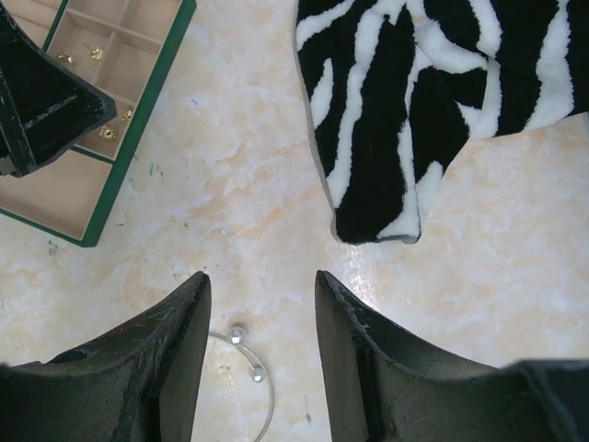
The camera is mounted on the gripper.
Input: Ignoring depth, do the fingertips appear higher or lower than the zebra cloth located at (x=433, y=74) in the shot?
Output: The fingertips are lower in the shot.
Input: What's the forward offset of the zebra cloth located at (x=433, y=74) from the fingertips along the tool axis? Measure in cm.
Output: About 19.0 centimeters along the axis.
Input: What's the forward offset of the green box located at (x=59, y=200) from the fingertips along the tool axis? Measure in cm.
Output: About 13.9 centimeters along the axis.
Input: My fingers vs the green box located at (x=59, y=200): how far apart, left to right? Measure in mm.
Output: Roughly 167 millimeters to the left.
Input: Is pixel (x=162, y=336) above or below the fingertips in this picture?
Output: Pixel (x=162, y=336) appears below the fingertips in the picture.
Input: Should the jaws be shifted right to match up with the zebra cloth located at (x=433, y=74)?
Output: yes
